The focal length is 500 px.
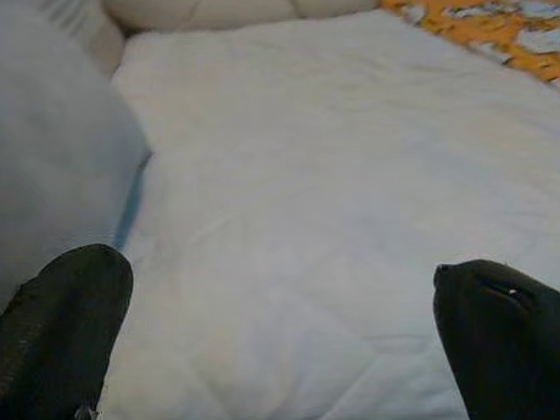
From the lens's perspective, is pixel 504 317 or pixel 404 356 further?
pixel 404 356

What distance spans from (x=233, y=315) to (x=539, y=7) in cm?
126.0

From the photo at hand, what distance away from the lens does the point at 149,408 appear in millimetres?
364

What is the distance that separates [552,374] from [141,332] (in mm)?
367

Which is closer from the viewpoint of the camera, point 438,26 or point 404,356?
point 404,356

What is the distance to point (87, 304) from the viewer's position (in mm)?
77

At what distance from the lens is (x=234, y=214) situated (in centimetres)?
53.0

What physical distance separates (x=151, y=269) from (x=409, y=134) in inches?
16.80

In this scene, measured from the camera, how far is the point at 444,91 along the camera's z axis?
85.5 cm

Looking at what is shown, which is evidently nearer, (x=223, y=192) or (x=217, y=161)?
(x=223, y=192)

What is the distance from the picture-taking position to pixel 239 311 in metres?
0.414

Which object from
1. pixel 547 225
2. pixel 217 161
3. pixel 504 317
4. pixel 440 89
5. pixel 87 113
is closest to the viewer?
pixel 504 317

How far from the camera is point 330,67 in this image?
97.5 centimetres

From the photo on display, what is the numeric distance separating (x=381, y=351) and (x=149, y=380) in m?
0.187

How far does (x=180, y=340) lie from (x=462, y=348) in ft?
1.089

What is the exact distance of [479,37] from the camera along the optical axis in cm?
106.9

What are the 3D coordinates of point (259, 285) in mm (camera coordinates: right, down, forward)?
(-18, 67, 436)

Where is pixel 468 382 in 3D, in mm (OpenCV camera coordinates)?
(33, 30, 87)

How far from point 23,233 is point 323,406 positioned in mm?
256

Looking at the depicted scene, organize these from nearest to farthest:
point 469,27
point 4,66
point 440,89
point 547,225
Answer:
point 4,66
point 547,225
point 440,89
point 469,27

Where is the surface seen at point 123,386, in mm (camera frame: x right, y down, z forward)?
(-120, 136, 365)

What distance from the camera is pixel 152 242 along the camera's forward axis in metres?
0.486

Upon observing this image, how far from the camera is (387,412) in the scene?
38.9 cm
